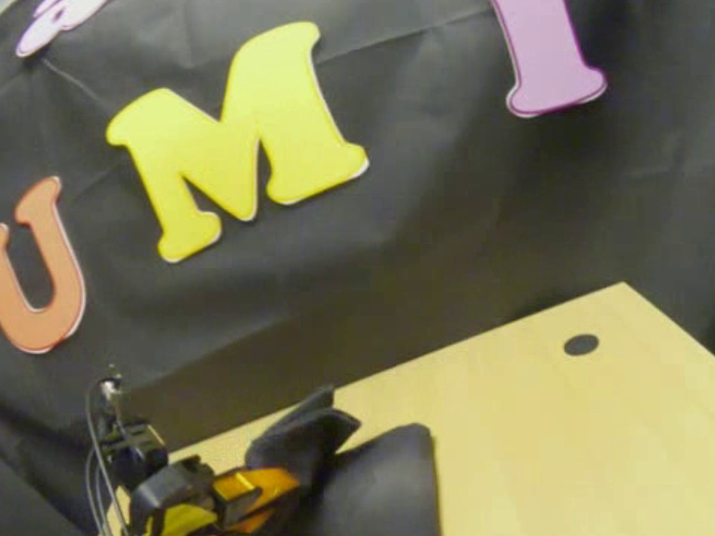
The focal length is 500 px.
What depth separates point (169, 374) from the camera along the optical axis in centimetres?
85.7

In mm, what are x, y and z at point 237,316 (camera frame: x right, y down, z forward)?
(-208, 83, 816)

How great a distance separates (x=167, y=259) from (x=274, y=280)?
0.20 m

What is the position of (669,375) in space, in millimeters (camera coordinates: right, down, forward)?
(390, 148, 510)

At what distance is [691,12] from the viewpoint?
0.60 m

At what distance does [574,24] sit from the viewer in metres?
0.64

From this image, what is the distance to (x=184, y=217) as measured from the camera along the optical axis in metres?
0.78

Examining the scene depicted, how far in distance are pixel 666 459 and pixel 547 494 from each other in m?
0.14

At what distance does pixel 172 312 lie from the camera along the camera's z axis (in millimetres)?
820

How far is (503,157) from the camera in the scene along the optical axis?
709 mm

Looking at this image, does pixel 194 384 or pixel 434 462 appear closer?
pixel 434 462

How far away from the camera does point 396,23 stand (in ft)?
2.22

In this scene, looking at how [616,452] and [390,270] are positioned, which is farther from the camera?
[390,270]

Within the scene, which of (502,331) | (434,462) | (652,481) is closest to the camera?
(652,481)

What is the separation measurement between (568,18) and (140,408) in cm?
106.7

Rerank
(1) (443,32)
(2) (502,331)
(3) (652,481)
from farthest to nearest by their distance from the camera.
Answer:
(2) (502,331) > (1) (443,32) > (3) (652,481)

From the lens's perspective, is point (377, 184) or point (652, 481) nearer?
point (652, 481)

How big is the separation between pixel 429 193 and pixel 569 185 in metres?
0.23

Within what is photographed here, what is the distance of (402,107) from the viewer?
2.295 ft

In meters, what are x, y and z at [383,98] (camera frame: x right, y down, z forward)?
(0.017, -0.286, 0.699)

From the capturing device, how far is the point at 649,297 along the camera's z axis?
76.9cm

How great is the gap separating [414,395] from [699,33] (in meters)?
0.86

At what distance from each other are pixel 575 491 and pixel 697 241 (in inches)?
23.21
